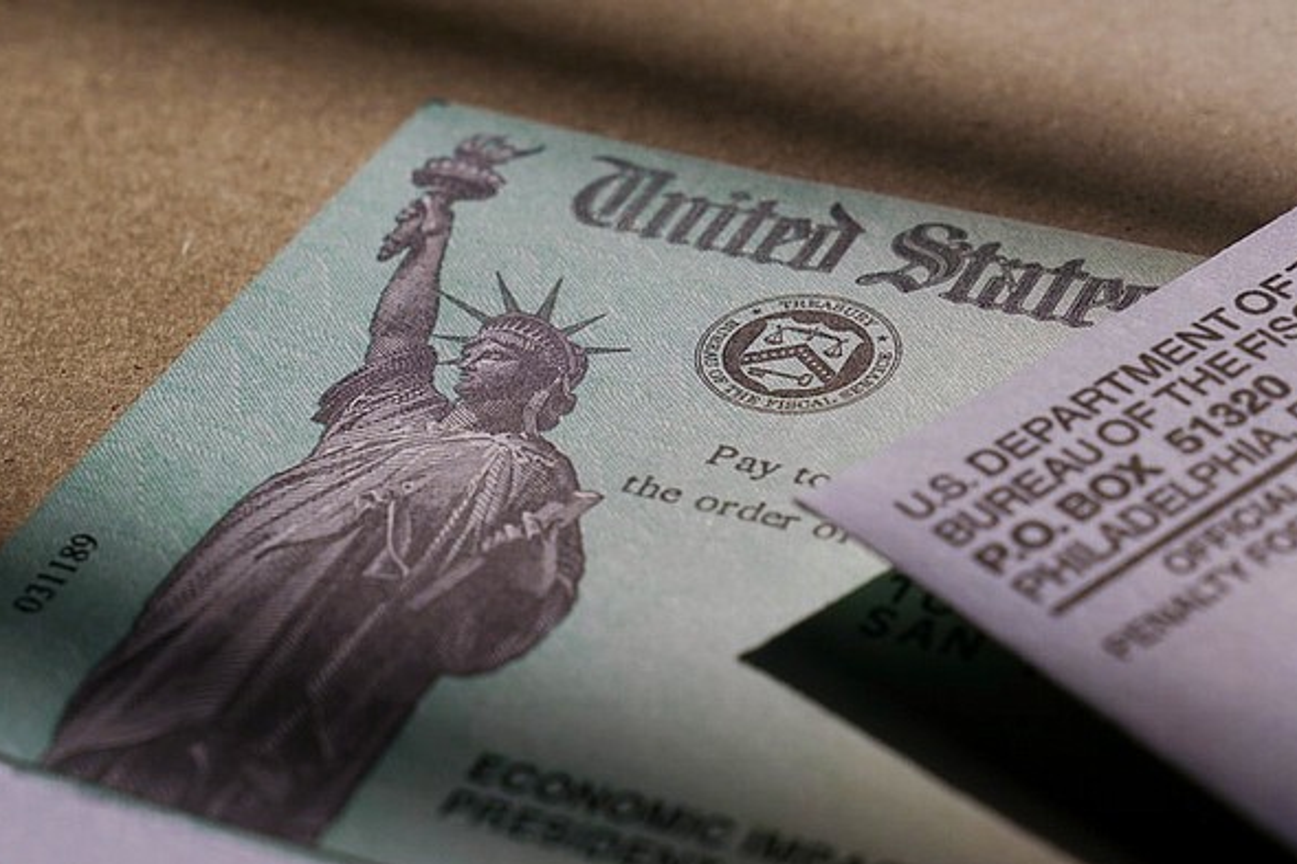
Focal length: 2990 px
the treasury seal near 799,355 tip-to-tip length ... 0.6 inches
